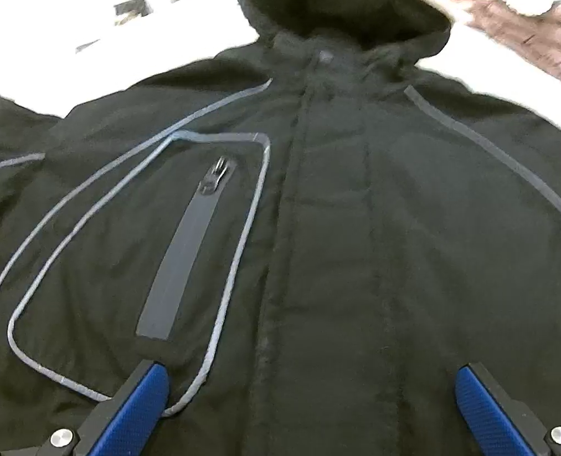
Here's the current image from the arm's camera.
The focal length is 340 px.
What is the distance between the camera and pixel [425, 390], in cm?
roughly 9.9 cm
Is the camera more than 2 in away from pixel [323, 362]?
yes
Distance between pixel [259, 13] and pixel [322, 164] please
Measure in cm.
roughly 29.1 cm
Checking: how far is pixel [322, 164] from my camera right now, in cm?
roughly 19.1 cm
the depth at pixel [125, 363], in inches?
roughly 4.6 in
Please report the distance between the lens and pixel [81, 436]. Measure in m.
roughly 0.063 m
